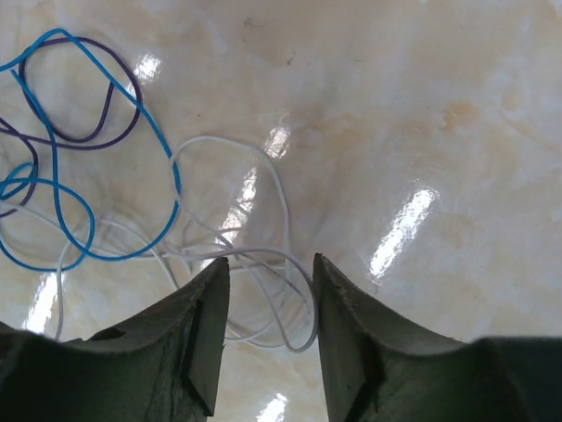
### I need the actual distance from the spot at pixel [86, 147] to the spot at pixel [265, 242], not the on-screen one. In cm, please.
9.6 centimeters.

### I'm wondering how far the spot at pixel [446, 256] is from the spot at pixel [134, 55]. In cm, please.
16.6 centimeters.

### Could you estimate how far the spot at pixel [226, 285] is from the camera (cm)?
13.4 centimeters.

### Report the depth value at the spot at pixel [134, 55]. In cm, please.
16.0 centimeters.

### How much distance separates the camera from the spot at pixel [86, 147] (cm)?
17.0 centimeters.

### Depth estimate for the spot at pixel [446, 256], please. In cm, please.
16.4 centimeters.

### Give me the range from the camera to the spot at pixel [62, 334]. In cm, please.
19.3 centimeters.

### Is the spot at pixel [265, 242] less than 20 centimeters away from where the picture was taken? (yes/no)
Yes.

